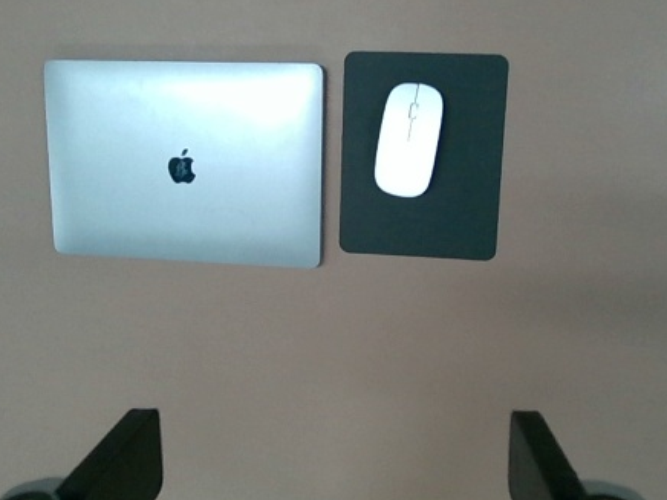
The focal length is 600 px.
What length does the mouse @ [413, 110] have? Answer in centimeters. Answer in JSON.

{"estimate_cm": 11.4}

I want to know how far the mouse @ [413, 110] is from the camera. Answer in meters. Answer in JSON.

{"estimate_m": 0.591}

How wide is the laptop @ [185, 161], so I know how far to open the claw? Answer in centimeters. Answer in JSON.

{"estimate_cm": 21.1}

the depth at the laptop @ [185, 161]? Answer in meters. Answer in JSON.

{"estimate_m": 0.629}

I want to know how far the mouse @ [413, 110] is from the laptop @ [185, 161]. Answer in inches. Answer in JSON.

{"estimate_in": 9.7}

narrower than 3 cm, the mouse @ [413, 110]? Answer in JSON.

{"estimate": false}

